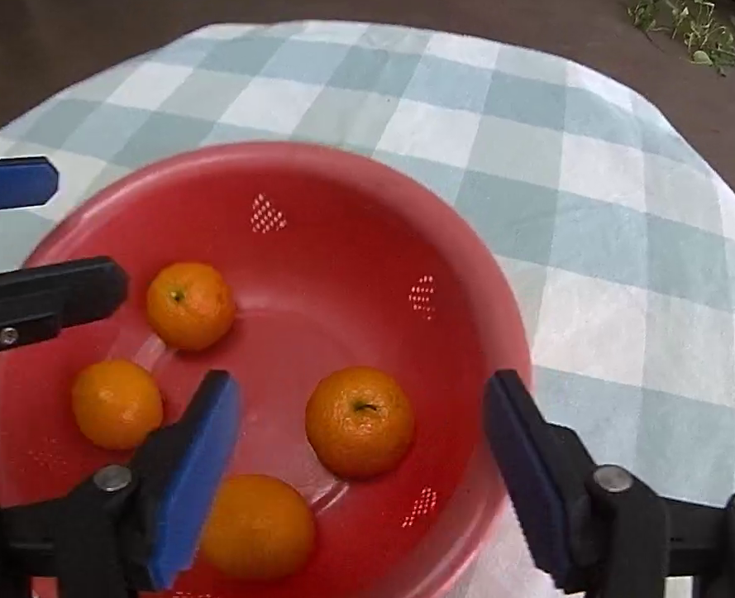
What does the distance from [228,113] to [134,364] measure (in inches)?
7.77

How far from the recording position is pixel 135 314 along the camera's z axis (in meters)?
0.210

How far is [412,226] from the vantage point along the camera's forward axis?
0.605 ft

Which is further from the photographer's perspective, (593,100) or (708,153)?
(708,153)

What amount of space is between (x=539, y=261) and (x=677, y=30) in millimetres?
1708

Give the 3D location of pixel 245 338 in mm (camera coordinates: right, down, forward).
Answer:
(-53, 18, 218)

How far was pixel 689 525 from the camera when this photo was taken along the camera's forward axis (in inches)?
2.68

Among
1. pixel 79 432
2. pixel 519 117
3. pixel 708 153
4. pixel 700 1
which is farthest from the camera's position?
pixel 700 1

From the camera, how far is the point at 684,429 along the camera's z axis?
18.5cm

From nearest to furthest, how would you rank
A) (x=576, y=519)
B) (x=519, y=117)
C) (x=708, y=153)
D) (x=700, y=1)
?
1. (x=576, y=519)
2. (x=519, y=117)
3. (x=708, y=153)
4. (x=700, y=1)

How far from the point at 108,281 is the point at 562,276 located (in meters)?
0.194

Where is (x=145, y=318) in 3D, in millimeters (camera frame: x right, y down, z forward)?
(-99, 10, 211)

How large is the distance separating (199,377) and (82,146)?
8.26 inches

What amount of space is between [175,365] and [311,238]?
0.081 m

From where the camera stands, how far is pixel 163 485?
7.7 centimetres

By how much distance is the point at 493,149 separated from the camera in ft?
0.922

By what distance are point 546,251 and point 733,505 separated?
7.21 inches

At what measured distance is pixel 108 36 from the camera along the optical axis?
4.725ft

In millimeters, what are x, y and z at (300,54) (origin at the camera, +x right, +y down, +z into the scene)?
(-51, -184, 350)

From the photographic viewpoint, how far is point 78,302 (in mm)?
115

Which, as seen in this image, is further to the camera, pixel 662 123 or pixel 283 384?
pixel 662 123

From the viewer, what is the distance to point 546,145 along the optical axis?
0.281 meters

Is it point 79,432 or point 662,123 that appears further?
point 662,123
